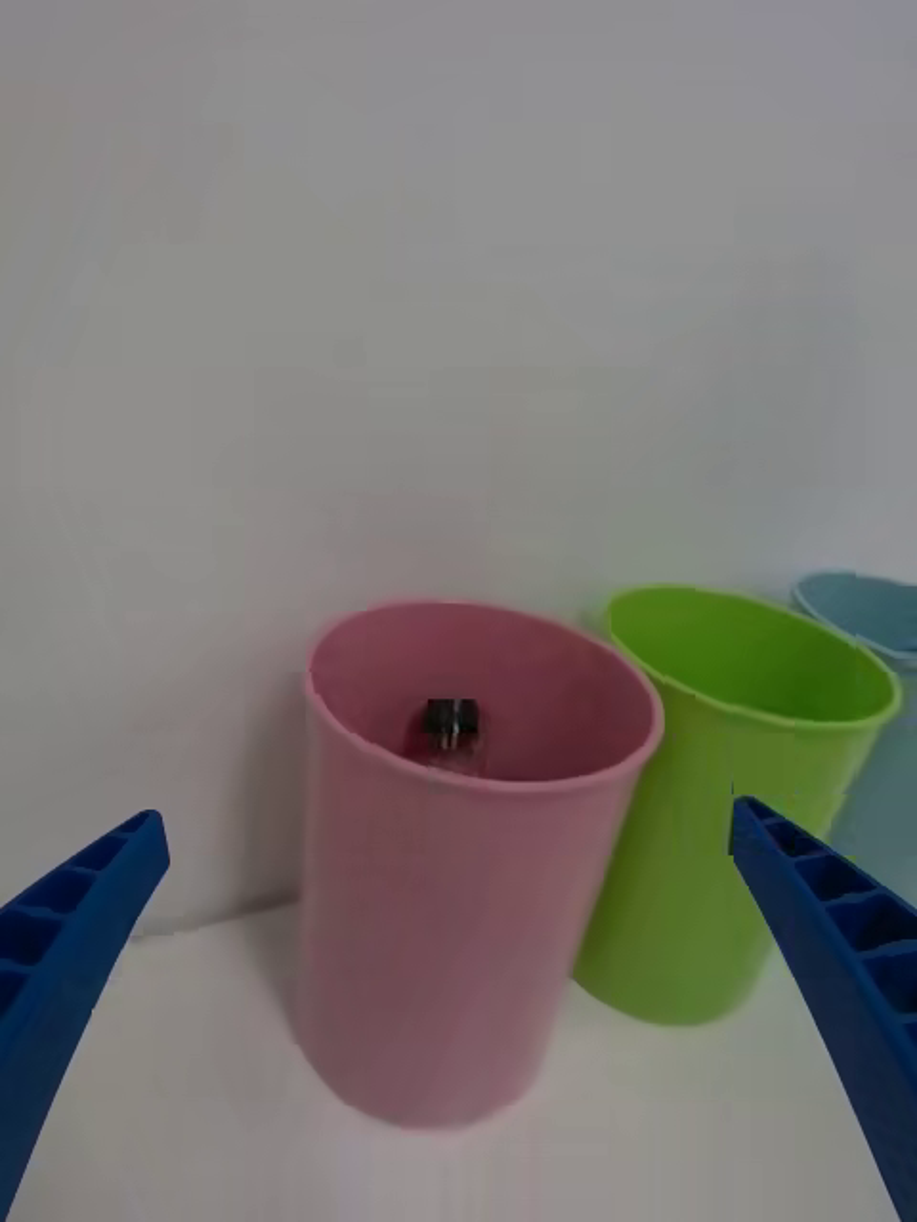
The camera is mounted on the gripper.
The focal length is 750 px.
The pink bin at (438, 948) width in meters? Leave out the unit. 0.139
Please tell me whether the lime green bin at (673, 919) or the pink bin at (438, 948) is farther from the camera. lime green bin
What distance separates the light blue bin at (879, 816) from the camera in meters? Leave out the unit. 0.474
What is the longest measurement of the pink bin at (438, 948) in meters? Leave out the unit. 0.266
